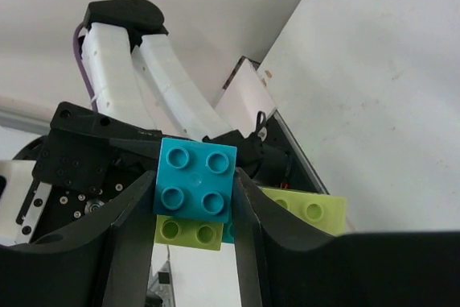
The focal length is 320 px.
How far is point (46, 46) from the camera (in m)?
0.604
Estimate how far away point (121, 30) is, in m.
0.452
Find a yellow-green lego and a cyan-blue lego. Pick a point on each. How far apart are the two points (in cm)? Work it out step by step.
Yellow-green lego: at (322, 211), depth ≈ 15.0 cm
Cyan-blue lego: at (196, 171), depth ≈ 13.1 cm
Difference across the image ≈ 6.3 cm
Depth difference = 15.0 - 13.1 = 1.9 cm
Straight-line distance = sqrt(difference across the image^2 + depth difference^2) = sqrt(6.3^2 + 1.9^2) = 6.6 cm
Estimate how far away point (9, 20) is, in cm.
55.9
